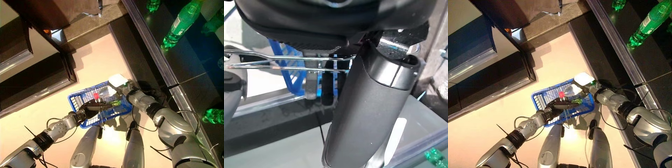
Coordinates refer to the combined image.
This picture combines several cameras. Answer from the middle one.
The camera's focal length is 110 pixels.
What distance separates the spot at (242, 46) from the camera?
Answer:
approximately 47.7 cm
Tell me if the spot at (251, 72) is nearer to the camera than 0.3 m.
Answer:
no
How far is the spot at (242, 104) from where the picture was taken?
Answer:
approximately 57.3 cm
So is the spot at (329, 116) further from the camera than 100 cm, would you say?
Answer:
no
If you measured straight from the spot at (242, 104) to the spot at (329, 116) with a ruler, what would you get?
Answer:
approximately 46.3 cm
